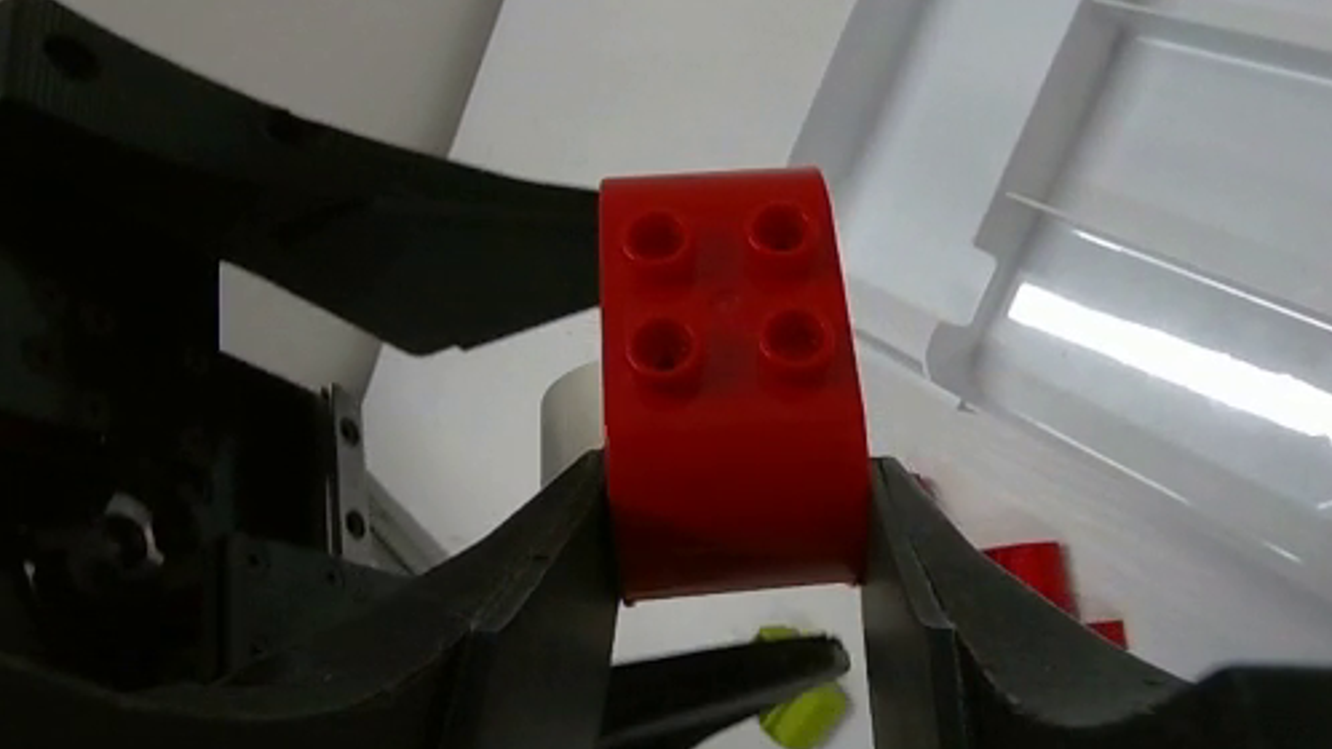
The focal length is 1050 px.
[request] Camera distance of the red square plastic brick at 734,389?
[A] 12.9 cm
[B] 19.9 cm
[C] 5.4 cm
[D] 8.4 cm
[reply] [A] 12.9 cm
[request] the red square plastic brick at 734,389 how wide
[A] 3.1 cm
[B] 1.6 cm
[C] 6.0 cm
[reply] [A] 3.1 cm
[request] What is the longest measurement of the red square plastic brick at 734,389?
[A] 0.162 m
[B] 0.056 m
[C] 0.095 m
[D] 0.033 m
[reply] [B] 0.056 m
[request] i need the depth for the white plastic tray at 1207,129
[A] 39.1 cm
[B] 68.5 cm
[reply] [A] 39.1 cm
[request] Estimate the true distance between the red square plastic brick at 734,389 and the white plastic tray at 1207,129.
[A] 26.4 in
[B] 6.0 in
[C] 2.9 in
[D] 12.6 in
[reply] [D] 12.6 in
